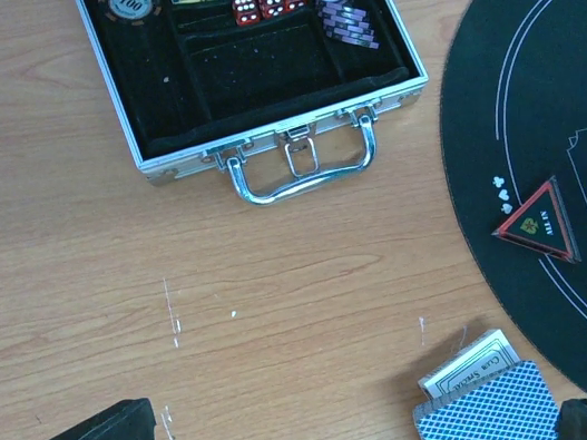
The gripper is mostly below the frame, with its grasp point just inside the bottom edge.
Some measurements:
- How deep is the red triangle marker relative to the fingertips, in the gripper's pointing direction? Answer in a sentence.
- Depth-wise, along the approach, the red triangle marker lies in front of the fingers by 23.9 cm.
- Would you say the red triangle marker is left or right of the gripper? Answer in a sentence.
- To center on the red triangle marker, the arm must translate right.
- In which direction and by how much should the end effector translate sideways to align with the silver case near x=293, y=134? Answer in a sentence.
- The arm's lateral step to align the jaws with the silver case is 4.1 cm to the left.
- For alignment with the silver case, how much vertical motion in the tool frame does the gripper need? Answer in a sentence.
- Viewed through the wrist-mounted camera, the silver case is displaced vertically from the gripper's boresight by 3.2 cm up.
